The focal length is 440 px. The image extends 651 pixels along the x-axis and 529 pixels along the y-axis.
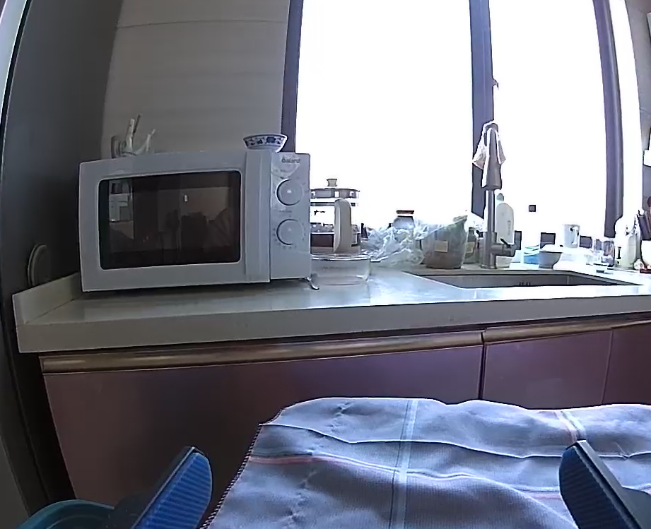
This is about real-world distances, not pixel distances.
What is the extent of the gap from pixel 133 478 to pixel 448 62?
60.43 inches

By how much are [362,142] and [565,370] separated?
36.74 inches

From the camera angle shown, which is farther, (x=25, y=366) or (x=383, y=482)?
(x=25, y=366)

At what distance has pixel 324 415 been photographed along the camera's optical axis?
43.0cm

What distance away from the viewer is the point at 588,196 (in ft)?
5.24

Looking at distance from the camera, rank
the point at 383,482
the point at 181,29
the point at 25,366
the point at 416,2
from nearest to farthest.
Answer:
1. the point at 383,482
2. the point at 25,366
3. the point at 181,29
4. the point at 416,2

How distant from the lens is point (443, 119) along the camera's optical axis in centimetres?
141.8

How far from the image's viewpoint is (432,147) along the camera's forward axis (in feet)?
4.65

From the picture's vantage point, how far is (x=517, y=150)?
4.918 ft

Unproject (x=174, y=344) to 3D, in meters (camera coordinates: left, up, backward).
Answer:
(0.217, -0.107, -0.589)

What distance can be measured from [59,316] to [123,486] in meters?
0.29

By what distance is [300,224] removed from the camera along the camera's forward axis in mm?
838

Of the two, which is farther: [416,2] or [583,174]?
[583,174]

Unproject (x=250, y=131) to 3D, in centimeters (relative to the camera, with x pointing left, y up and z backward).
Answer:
(21.3, 37.1, -116.1)

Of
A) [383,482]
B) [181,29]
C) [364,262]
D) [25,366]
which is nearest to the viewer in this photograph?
[383,482]

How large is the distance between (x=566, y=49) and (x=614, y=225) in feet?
2.71

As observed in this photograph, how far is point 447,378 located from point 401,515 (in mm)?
447

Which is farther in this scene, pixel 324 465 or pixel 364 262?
pixel 364 262

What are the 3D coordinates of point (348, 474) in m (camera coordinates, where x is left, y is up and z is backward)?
(-0.014, -0.161, -0.307)

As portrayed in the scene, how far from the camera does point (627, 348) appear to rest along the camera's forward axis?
30.94 inches

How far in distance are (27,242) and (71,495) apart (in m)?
0.44

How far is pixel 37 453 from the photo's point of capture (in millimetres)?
550

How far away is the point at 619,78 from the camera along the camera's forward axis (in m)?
1.54
